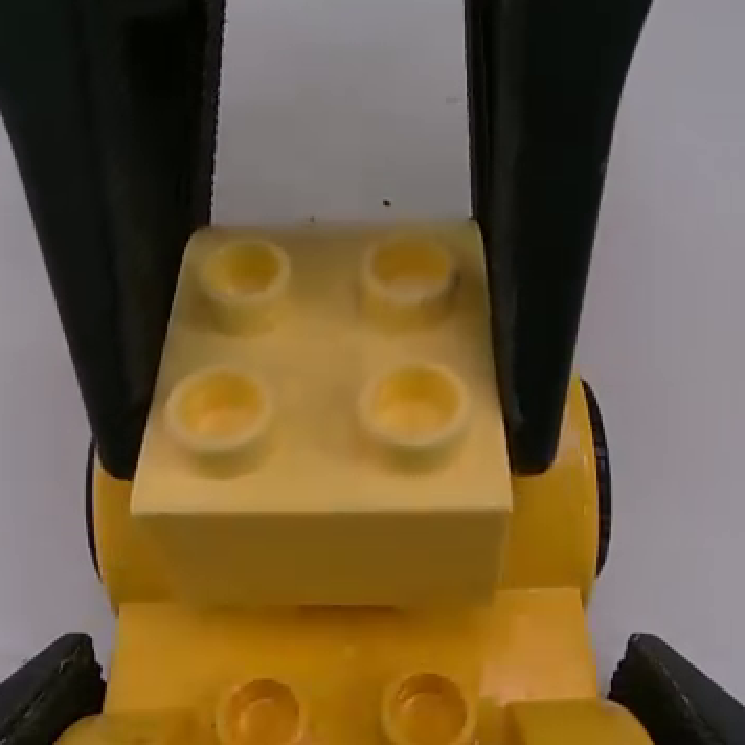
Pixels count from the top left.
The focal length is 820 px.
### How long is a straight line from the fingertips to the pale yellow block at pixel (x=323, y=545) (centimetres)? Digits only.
2.7

